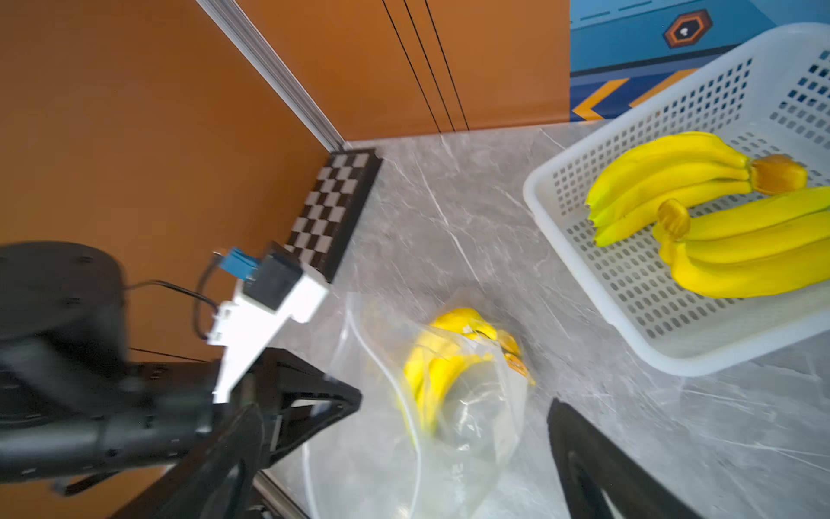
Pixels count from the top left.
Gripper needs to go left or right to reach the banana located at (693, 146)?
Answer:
right
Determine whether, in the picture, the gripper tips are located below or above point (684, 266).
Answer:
below
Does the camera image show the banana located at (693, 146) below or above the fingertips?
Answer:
above
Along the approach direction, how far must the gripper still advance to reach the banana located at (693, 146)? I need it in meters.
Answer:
0.289 m
